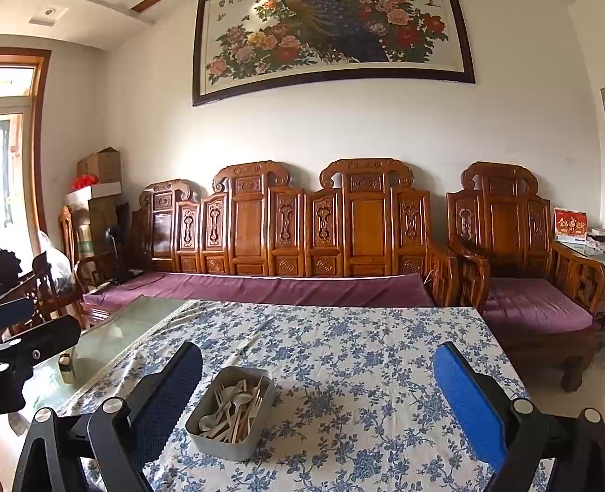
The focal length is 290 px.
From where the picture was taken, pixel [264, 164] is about 1.7 meters away.
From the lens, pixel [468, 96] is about 1.3 meters away.
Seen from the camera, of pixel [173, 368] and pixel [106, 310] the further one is pixel [106, 310].
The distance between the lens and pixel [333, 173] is 1.6 meters.
